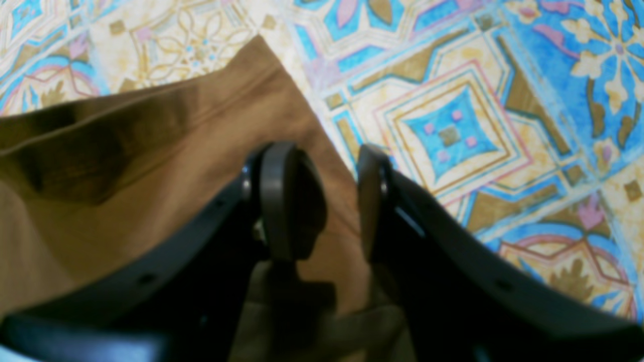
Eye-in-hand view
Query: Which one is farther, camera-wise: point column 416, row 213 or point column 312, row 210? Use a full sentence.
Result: Between point column 312, row 210 and point column 416, row 213, the one that lies farther from the camera is point column 312, row 210.
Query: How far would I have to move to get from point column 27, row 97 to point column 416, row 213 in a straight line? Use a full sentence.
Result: From point column 27, row 97 to point column 416, row 213 it is 6.9 in.
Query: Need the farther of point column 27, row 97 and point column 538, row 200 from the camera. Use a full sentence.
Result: Of point column 27, row 97 and point column 538, row 200, the one sitting further away is point column 27, row 97.
